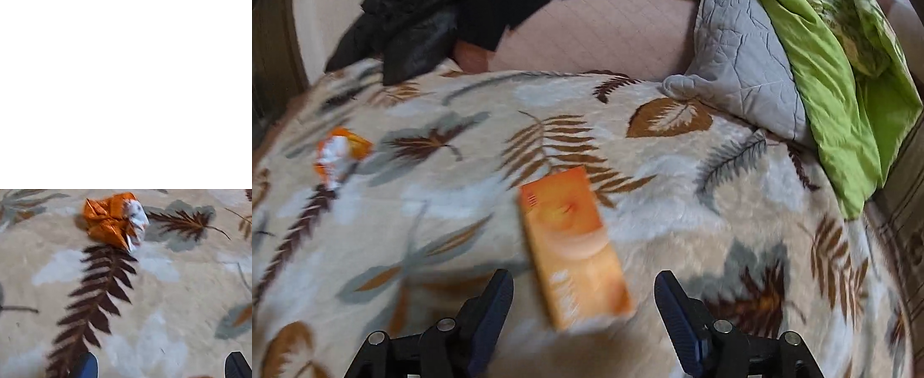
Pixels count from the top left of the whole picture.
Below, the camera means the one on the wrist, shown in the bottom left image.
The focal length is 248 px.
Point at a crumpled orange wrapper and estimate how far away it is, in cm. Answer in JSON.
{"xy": [115, 219], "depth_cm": 26.1}
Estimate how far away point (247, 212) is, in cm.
45.1
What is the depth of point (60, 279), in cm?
22.1
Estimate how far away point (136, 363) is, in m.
0.196
